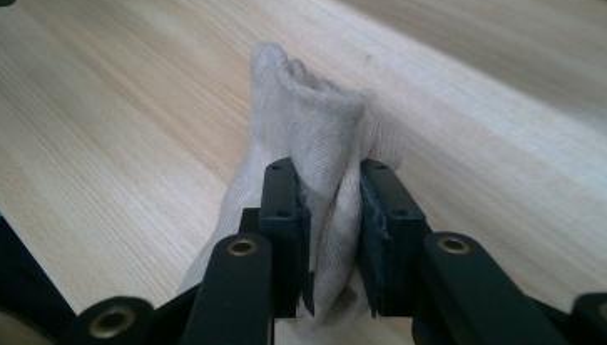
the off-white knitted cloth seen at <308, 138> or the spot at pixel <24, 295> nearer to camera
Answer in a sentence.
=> The off-white knitted cloth seen at <308, 138> is the nearer one.
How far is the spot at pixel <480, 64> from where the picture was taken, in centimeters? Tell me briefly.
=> 13.6 centimeters.
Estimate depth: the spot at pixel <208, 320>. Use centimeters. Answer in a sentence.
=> It's about 5.1 centimeters away.
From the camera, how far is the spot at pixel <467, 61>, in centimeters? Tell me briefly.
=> Somewhere near 13.8 centimeters.
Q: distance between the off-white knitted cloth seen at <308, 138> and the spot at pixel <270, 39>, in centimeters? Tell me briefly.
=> 8.9 centimeters or so.
